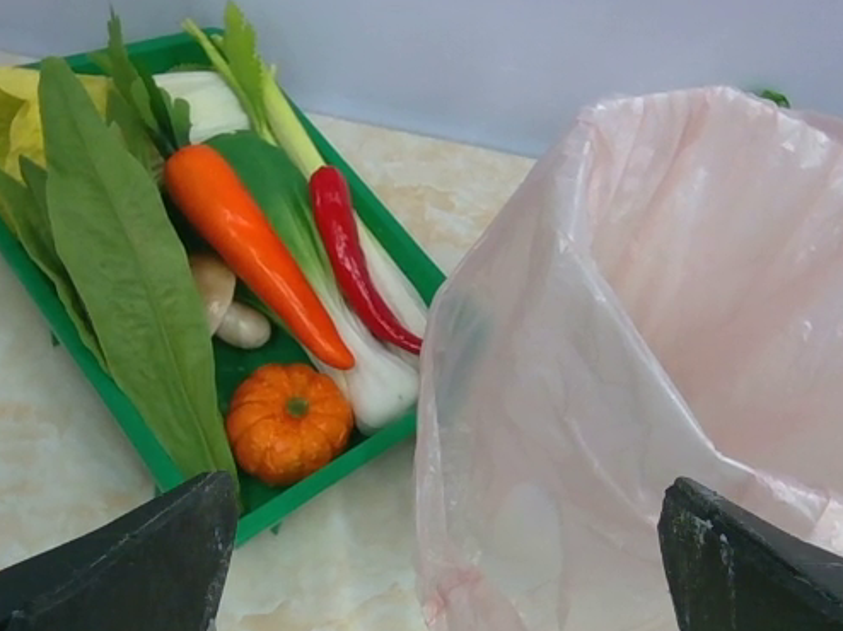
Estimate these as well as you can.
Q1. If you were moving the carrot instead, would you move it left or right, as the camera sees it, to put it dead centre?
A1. right

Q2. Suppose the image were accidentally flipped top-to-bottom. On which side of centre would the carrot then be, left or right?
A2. left

